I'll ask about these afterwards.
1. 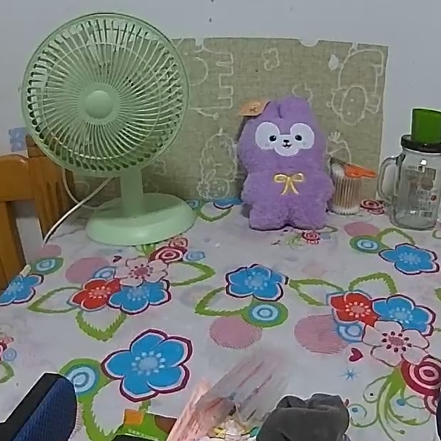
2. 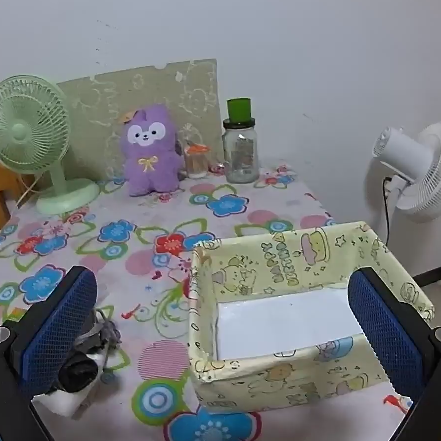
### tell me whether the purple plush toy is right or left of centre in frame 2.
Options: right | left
left

